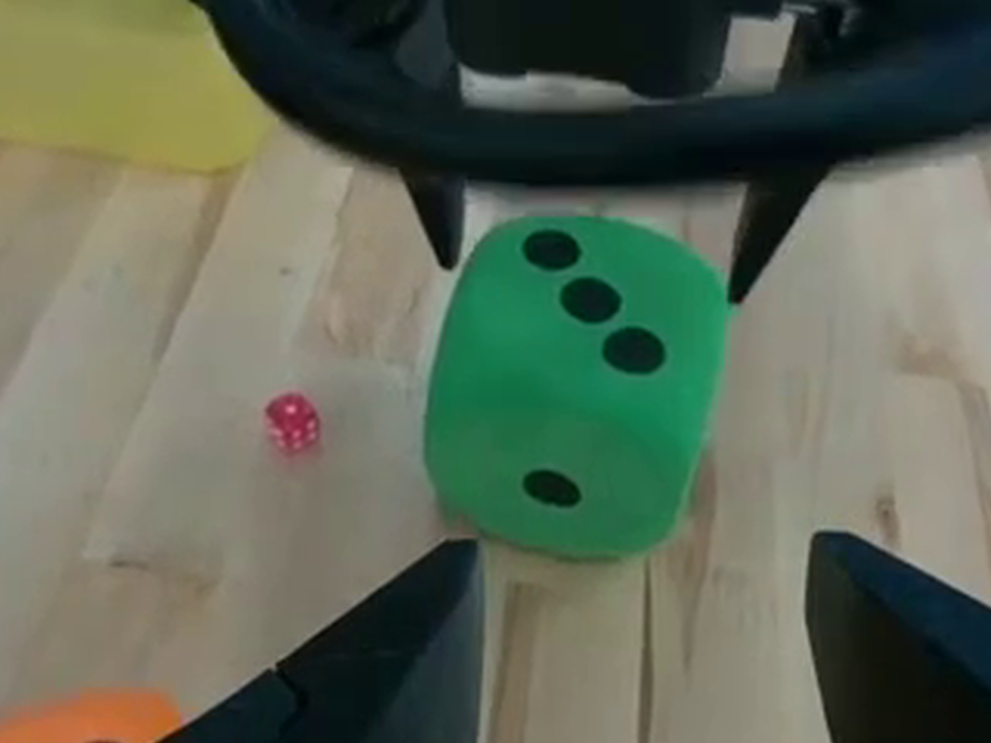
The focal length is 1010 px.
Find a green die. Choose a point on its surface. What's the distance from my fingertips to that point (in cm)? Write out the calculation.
Where the fingertips would meet: at (666, 597), depth ≈ 10.9 cm
Green die: at (586, 320), depth ≈ 27.9 cm
Forward = object depth - fingertip depth = 27.9 - 10.9 = 17.0 cm
Right of the fingertips ≈ -0.6 cm
Down from the fingertips ≈ -4.7 cm
Distance = √(forward² + right² + down²) = √(17.0² + (-0.6)² + (-4.7)²) = 17.6 cm
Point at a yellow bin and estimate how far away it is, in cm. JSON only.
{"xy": [1, 26], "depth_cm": 35.4}
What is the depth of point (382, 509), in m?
0.328
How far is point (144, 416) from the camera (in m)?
0.338
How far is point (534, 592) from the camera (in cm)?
31.7
